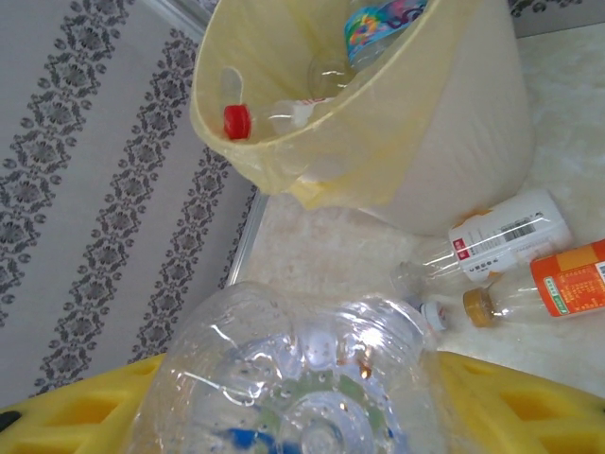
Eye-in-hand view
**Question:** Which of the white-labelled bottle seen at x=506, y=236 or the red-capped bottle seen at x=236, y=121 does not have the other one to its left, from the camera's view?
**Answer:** The red-capped bottle

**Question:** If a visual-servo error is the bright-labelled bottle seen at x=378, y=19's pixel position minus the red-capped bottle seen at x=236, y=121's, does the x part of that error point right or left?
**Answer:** Right

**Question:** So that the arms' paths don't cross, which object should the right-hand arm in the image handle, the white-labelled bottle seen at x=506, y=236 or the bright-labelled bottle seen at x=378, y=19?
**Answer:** The white-labelled bottle

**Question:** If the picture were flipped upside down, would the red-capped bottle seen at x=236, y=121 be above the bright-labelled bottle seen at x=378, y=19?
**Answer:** Yes

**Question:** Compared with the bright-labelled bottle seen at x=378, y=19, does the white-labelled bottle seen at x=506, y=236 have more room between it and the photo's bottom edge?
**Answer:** No

